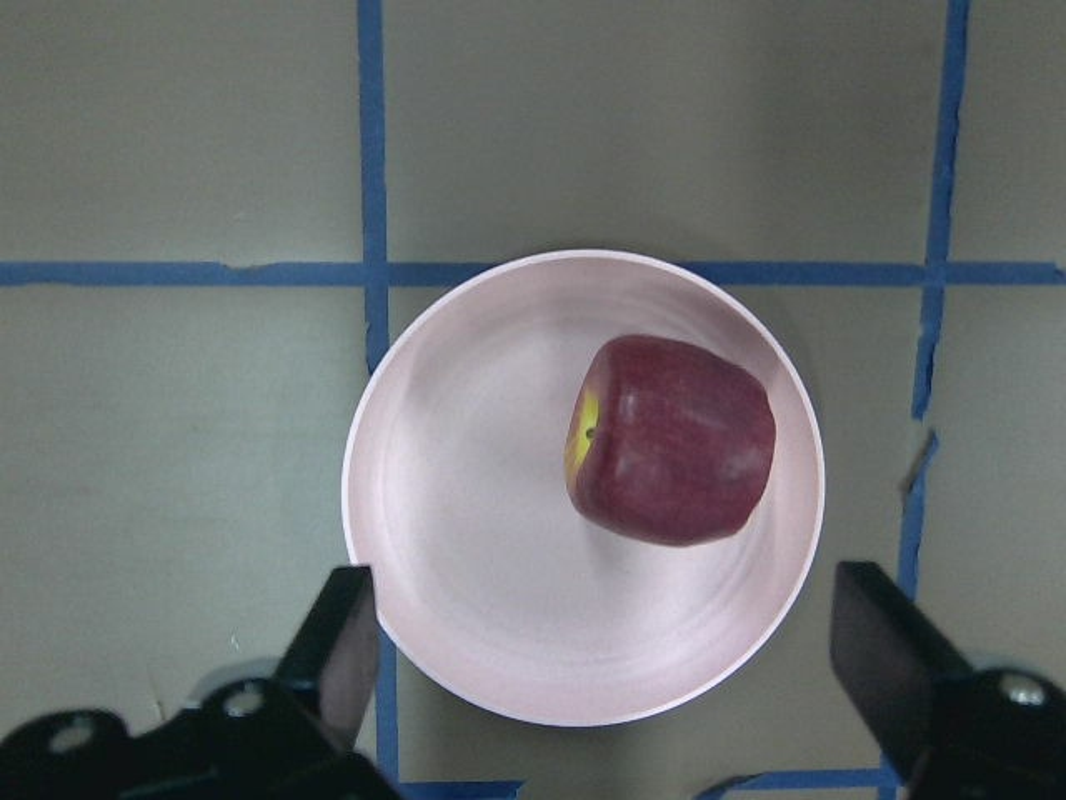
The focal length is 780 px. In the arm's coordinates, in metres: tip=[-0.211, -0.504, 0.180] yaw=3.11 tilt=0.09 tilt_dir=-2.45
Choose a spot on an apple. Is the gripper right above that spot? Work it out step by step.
Apple: pixel (668, 457)
Where the gripper would land: (556, 426)
Offset right in the image ≈ 0.033 m
Offset up in the image ≈ 0.003 m
Image right, in the arm's axes = (cos(yaw), sin(yaw)) = (cos(3.11), sin(3.11)) = (-1.000, 0.032)
Image up, in the arm's axes = (-sin(yaw), cos(yaw)) = (-0.032, -1.000)
Move = offset right · image right + offset up · image up = 0.033 · (-1.000, 0.032) + 0.003 · (-0.032, -1.000) = (-0.033, -0.002) m
Target = tip + move = (-0.211, -0.504) + (-0.033, -0.002) = (-0.244, -0.506) m
Distance to move = √((-0.033)² + (-0.002)²) = 0.033 m
Lined up (within 0.02 m)? 0.033 ≥ 0.02, so no
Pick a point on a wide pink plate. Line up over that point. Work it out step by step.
Wide pink plate: pixel (553, 620)
Where the gripper would land: (556, 426)
Offset right in the image ≈ -0.002 m
Offset up in the image ≈ -0.087 m
Image right, in the arm's axes = (cos(yaw), sin(yaw)) = (cos(3.11), sin(3.11)) = (-1.000, 0.032)
Image up, in the arm's axes = (-sin(yaw), cos(yaw)) = (-0.032, -1.000)
Move = offset right · image right + offset up · image up = -0.002 · (-1.000, 0.032) + (-0.087) · (-0.032, -1.000) = (0.005, 0.087) m
Target = tip + move = (-0.211, -0.504) + (0.005, 0.087) = (-0.206, -0.417) m
Distance to move = √(0.005² + 0.087²) = 0.087 m
Lined up before the move (within 0.02 m)? 0.087 ≥ 0.02, so no
